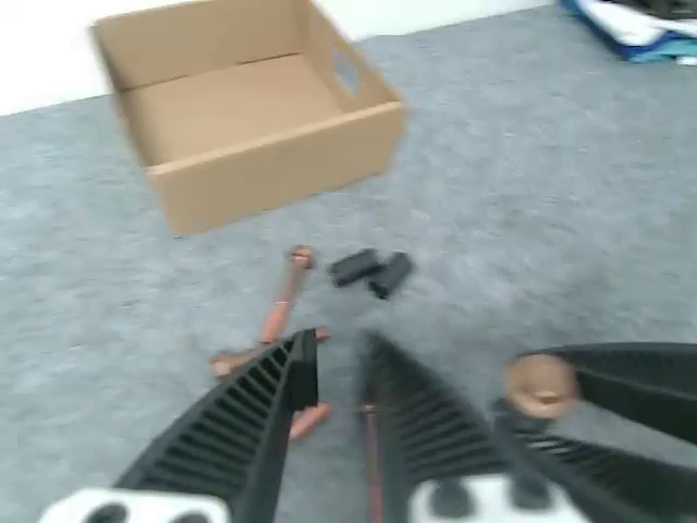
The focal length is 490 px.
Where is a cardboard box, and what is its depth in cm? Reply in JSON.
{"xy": [253, 111], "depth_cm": 44.5}
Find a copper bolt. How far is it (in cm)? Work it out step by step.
Pixel: (540, 380)
Edge pixels: (505, 386), (576, 386)
Span in the image = 576 - 505 = 71 px
True span ≈ 2.1 cm
Depth = focal length × true span / span in the image = 490 × 2.1 / 71 = 14.5 cm
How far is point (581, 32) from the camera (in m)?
0.578
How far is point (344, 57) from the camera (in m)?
0.424
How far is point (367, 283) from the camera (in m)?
0.349
